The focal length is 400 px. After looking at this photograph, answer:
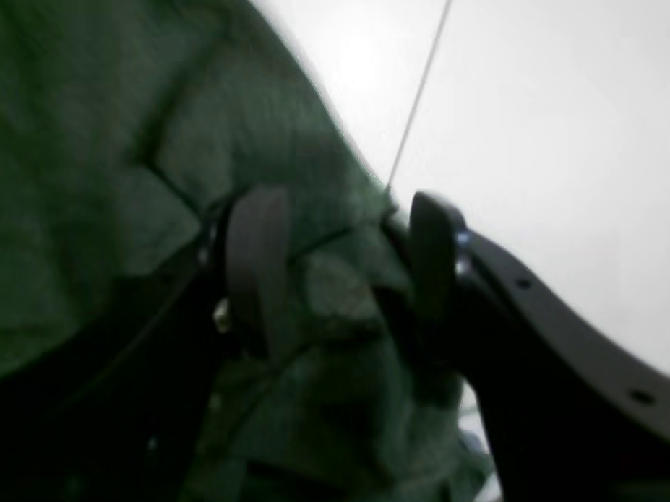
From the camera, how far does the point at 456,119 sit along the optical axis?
0.511ft

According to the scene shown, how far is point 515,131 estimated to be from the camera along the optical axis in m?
0.158

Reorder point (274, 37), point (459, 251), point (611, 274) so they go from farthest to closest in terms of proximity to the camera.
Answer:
1. point (611, 274)
2. point (274, 37)
3. point (459, 251)

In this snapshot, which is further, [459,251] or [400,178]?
[400,178]

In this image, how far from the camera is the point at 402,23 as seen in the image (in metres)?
0.145

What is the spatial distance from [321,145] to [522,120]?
0.278 ft

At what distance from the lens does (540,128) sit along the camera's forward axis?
159mm

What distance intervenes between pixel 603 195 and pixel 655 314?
0.069 meters

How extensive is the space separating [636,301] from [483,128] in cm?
11.4

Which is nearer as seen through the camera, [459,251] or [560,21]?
[459,251]

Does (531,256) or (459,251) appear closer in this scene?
(459,251)

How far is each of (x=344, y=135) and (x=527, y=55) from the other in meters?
0.077

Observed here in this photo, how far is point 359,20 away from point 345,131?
0.039 meters

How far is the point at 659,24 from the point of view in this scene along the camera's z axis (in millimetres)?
151

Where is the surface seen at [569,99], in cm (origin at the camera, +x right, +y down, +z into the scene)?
(9.4, -6.1, 15.6)

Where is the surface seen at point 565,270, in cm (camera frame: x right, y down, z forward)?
(10.5, 0.9, 17.7)

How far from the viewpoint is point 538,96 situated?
15.5 centimetres

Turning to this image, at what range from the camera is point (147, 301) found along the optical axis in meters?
0.073

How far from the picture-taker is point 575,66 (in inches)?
6.02

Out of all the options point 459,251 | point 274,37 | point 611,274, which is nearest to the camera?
point 459,251

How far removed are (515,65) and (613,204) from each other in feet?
0.247

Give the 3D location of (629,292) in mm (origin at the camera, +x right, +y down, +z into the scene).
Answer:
(139, 20, 182)

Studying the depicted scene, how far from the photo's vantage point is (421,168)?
0.526 ft
